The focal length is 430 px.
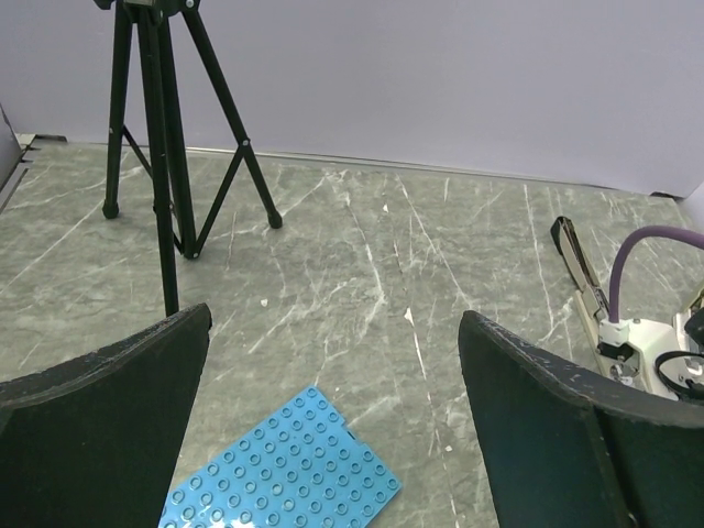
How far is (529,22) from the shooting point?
0.590 meters

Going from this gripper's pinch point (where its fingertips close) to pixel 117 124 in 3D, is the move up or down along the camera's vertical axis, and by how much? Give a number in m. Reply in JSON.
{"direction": "up", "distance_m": 0.159}

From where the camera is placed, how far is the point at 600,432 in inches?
2.53

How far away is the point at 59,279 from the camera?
48.1 centimetres

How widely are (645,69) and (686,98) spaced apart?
0.359 feet

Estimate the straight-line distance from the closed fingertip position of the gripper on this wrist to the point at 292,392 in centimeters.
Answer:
32.1

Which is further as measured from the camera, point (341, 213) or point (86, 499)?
point (341, 213)

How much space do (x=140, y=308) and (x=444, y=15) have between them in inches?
21.16

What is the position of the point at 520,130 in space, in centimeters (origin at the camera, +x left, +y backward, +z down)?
(-28.7, -72.0, -23.0)

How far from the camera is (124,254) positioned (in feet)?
1.704

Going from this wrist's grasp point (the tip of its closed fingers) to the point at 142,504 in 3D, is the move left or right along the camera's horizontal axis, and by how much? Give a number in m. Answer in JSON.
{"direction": "left", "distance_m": 0.045}

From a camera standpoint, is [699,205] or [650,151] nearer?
[650,151]

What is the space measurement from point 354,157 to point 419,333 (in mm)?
349

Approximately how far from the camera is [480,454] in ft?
1.431

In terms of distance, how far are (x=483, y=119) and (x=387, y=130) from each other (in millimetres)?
157

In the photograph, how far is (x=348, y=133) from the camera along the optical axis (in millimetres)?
702

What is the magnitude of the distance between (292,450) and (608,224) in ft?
2.150

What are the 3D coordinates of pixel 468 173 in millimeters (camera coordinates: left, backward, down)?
(-209, -765, -166)

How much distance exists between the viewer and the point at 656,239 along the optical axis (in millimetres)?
735

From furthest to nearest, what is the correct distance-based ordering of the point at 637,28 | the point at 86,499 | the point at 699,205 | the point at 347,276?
1. the point at 699,205
2. the point at 637,28
3. the point at 347,276
4. the point at 86,499

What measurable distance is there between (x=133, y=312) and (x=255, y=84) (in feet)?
1.211

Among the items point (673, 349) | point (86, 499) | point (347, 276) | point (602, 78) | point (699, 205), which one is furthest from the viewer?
point (699, 205)

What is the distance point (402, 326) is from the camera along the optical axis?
523 millimetres

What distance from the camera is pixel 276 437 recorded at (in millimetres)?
394

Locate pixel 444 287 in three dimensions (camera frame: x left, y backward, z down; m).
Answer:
(-0.126, -0.576, 0.028)

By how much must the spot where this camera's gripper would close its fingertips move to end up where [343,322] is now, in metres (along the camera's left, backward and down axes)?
(0.002, -0.363, 0.049)
